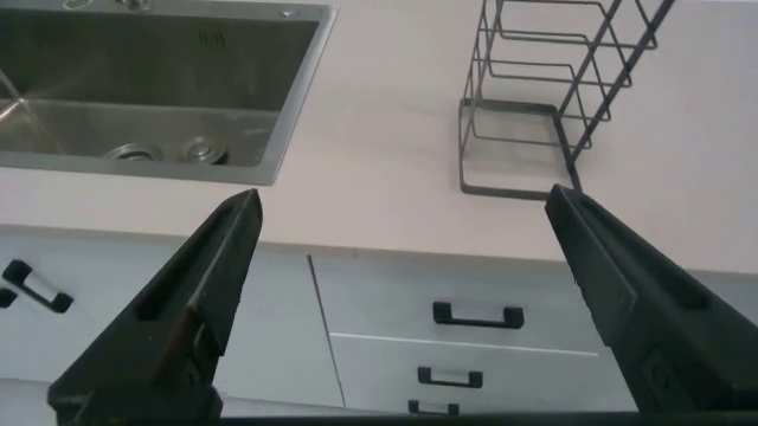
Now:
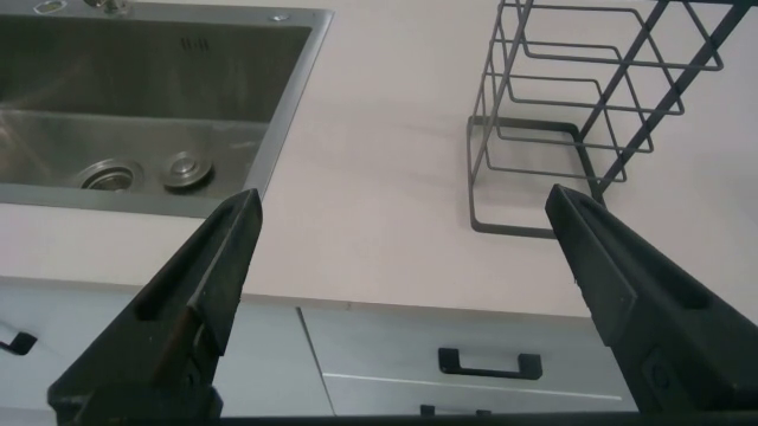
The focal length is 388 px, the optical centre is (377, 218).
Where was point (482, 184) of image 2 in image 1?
[471, 154]
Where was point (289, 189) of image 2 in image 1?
[302, 160]
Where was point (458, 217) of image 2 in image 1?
[449, 181]
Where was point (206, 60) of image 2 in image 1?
[220, 53]
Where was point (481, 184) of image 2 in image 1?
[469, 154]
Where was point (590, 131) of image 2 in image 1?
[566, 109]
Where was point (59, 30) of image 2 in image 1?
[85, 25]
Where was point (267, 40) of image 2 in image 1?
[276, 34]
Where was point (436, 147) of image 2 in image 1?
[430, 125]
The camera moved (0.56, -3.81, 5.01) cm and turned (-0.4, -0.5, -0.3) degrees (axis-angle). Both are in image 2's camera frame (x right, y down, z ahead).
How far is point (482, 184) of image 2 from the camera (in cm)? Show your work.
In image 1: (471, 154)
Lens distortion: small
Corrected for the turn = (471, 154) rotated by (0.4, 0.5, 0.3) degrees = (475, 152)
Parallax in y = 152 - 184 = -32 px
Pixels from centre = 152 - 218 = -66 px
Depth = (focal length * move down - pixels from centre * move ahead) / parallax = (388 * (-3.81) - (-66) * 5.01) / (-32) = (-1478.28 - (-330.66)) / (-32) = -1147.62 / (-32) = 35.9 cm
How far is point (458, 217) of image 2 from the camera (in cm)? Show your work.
In image 1: (449, 181)
Lens distortion: small
Corrected for the turn = (449, 181) rotated by (0.4, 0.5, 0.3) degrees = (453, 179)
Parallax in y = 179 - 217 = -38 px
Pixels from centre = 179 - 218 = -39 px
Depth = (focal length * move down - pixels from centre * move ahead) / parallax = (388 * (-3.81) - (-39) * 5.01) / (-38) = (-1478.28 - (-195.39)) / (-38) = -1282.89 / (-38) = 33.8 cm
